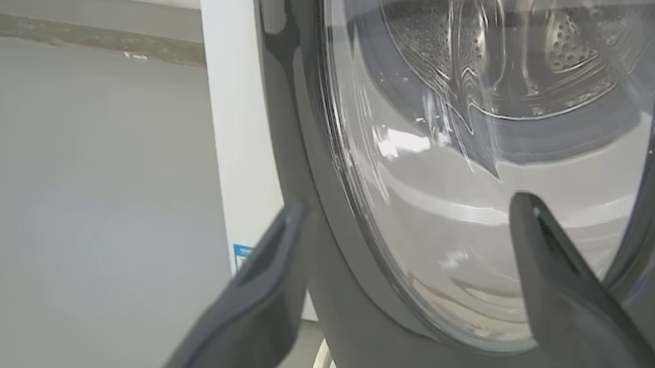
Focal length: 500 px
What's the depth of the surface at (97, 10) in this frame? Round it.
About 58 in.
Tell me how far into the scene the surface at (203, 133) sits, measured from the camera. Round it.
About 43 in.
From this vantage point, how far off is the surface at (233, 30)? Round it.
About 18 in.
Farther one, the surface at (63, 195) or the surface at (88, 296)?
The surface at (63, 195).
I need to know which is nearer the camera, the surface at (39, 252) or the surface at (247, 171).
The surface at (247, 171).
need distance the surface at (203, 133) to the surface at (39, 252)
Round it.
About 15 in.
